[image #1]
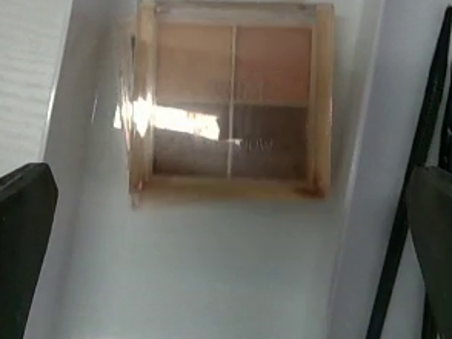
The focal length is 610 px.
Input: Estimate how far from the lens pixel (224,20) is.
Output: ~0.202 meters
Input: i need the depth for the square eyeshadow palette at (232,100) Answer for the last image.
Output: ~0.203 meters
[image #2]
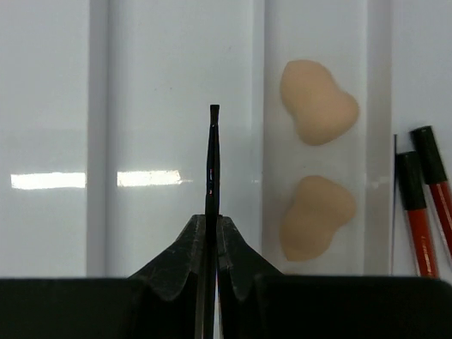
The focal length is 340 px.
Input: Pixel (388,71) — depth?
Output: ~0.238 meters
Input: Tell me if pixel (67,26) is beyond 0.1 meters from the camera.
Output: yes
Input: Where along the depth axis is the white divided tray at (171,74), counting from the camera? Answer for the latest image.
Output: ~0.227 meters
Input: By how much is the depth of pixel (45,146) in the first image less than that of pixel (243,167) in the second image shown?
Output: 0.031 meters
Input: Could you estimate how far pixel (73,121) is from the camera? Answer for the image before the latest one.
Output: ~0.213 meters
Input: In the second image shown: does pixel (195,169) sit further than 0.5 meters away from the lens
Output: no
